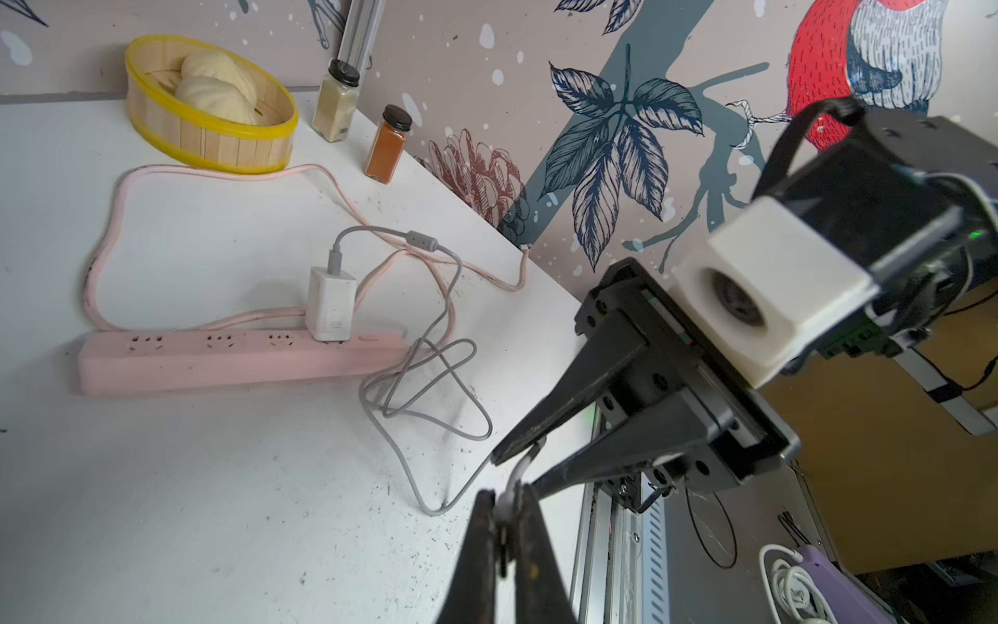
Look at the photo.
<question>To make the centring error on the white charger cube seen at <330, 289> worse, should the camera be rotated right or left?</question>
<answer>right</answer>
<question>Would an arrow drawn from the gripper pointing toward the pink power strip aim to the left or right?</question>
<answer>left</answer>
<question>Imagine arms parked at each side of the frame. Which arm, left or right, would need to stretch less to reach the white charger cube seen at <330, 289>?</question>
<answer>left</answer>
